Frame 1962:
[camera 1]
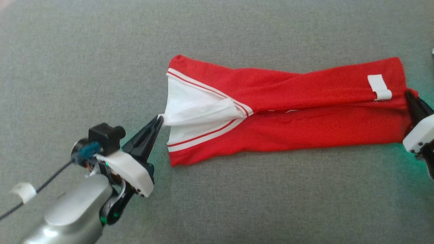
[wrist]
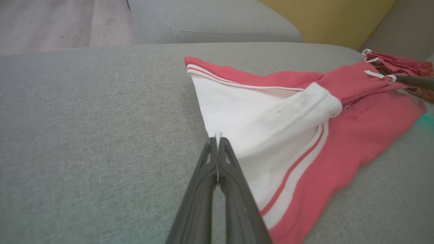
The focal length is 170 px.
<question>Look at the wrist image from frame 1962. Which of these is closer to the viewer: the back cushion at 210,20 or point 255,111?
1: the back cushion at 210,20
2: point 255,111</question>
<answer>2</answer>
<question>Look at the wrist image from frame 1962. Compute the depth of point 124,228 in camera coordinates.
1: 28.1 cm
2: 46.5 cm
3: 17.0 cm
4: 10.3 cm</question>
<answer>4</answer>
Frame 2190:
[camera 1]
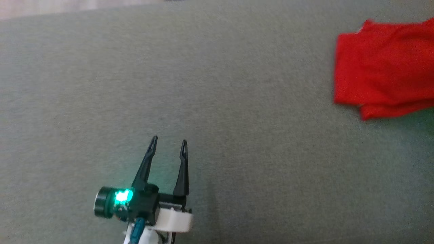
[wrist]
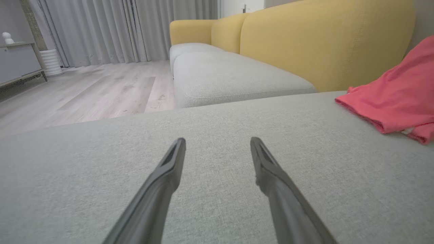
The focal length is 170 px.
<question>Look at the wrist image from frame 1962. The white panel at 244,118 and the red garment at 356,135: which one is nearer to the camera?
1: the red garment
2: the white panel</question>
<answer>2</answer>
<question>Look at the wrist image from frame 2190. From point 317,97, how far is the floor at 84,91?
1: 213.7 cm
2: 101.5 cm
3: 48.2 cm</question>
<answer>1</answer>
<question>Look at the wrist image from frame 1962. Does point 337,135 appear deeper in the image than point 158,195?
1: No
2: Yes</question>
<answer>2</answer>
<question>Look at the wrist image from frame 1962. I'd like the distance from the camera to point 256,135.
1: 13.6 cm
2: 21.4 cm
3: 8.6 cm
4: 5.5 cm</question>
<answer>1</answer>
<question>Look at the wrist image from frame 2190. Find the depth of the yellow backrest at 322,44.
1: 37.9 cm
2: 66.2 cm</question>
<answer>2</answer>
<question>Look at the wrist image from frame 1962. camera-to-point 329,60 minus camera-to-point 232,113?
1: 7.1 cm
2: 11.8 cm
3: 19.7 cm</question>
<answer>3</answer>
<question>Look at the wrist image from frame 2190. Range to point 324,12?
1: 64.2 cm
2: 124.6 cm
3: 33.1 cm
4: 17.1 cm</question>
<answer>1</answer>
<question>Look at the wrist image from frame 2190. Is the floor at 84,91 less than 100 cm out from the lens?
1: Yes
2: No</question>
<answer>2</answer>
